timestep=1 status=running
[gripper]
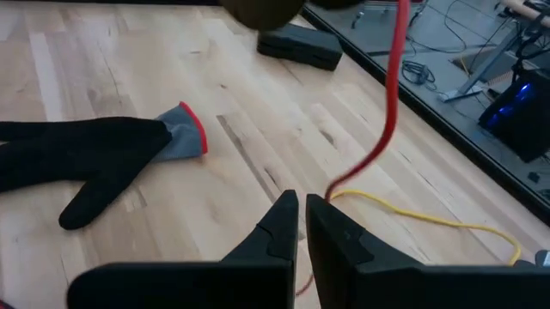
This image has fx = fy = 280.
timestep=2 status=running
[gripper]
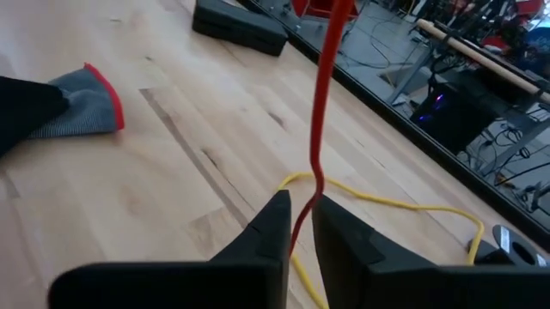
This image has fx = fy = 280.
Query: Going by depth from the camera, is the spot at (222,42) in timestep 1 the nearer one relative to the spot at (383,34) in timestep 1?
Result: yes
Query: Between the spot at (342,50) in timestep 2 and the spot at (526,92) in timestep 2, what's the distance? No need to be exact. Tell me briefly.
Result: ~80 in
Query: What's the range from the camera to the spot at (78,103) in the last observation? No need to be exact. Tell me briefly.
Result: 9 in or so.
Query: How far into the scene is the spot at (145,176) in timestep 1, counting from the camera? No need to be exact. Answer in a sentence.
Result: It's roughly 11 in from the lens.
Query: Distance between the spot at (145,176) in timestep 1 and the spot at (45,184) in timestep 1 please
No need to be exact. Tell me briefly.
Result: ~3 in
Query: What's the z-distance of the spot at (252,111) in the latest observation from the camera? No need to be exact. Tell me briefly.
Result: Roughly 14 in.
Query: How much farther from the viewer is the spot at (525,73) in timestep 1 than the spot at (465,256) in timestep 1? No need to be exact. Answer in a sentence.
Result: It's 67 in deeper.
